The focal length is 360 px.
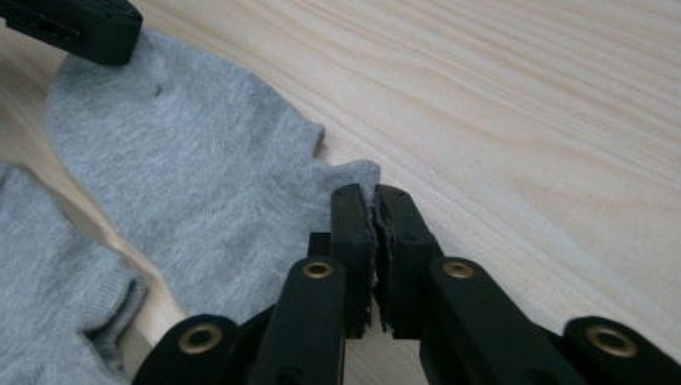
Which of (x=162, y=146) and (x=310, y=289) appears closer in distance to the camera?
(x=310, y=289)

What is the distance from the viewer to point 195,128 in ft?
0.474

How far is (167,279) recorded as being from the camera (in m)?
0.108

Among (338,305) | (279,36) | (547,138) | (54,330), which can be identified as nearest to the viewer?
(338,305)

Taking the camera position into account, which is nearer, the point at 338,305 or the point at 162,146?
the point at 338,305

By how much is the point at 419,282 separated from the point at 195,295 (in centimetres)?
6.3

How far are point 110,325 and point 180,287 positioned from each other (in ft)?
0.117

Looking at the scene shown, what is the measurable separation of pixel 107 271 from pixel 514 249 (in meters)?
0.140

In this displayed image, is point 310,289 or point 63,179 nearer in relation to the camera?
point 310,289

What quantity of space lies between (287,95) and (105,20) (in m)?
0.074

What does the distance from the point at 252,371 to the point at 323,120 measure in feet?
0.377

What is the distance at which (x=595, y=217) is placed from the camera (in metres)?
0.123

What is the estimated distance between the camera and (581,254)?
118mm

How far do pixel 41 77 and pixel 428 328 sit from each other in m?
0.212

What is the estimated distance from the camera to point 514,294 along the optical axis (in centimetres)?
11.4

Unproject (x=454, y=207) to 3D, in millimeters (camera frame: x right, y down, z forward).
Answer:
(41, 5, 128)

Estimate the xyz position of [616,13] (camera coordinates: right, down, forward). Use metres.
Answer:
(0.126, -0.081, 0.162)

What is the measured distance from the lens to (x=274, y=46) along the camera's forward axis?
0.170 metres

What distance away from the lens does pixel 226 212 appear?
0.117 m

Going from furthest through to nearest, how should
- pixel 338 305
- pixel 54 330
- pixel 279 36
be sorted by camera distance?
1. pixel 279 36
2. pixel 54 330
3. pixel 338 305

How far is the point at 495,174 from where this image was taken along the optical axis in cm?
13.3

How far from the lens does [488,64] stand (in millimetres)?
155

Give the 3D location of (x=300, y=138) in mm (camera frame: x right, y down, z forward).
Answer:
(-14, -20, 129)
